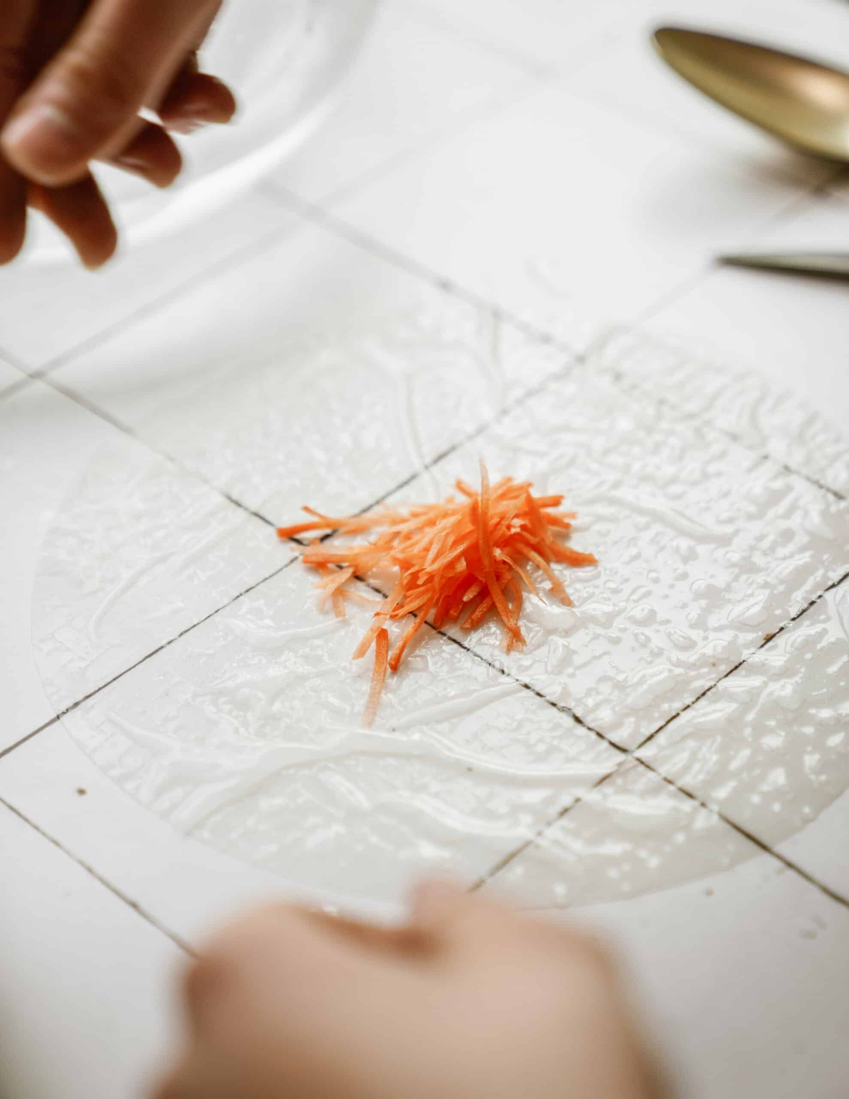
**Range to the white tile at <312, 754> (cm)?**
41.2 cm

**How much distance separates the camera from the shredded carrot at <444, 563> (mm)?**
432 mm

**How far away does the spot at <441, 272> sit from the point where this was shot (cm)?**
55.3 cm

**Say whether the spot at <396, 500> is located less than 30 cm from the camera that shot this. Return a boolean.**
false

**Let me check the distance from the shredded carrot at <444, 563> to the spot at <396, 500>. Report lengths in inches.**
1.8 in

